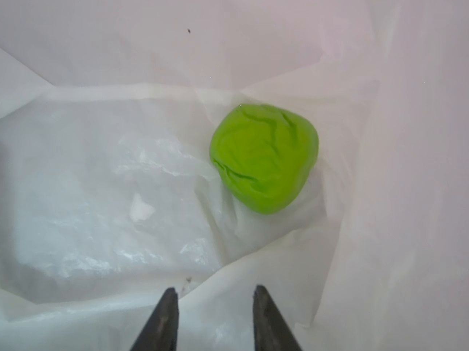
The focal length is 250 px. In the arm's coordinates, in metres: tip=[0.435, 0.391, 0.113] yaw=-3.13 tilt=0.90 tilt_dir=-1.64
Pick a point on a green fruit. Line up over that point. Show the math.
Green fruit: pixel (257, 147)
Going straight down, the gripper lands at: (199, 290)
Gap right in the picture ≈ 0.036 m
Gap up in the picture ≈ 0.085 m
Picture right, in the arm's axes = (cos(yaw), sin(yaw)) = (cos(-3.13), sin(-3.13)) = (-1.000, -0.012)
Picture up, in the arm's axes = (-sin(yaw), cos(yaw)) = (0.012, -1.000)
Move = gap right × picture right + gap up × picture up = 0.036 × (-1.000, -0.012) + 0.085 × (0.012, -1.000) = (-0.035, -0.085) m
New position = tip + move = (0.435, 0.391) + (-0.035, -0.085) = (0.400, 0.306) m
Length of the move = √((-0.035)² + (-0.085)²) = 0.092 m
Already lined up (within 0.02 m)? 0.092 ≥ 0.02, so no
